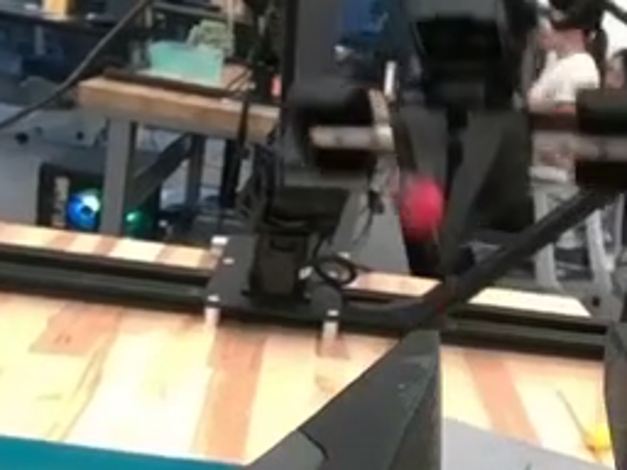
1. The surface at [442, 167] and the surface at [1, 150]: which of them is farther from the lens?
the surface at [1, 150]
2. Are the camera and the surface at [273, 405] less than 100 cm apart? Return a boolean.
true
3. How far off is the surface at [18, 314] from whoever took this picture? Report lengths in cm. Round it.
71 cm
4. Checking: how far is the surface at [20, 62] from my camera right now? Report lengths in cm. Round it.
407 cm
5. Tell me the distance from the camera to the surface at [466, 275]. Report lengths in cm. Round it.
76 cm
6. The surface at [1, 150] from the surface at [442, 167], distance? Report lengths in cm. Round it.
409 cm
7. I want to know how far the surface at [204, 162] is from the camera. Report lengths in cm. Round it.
330 cm
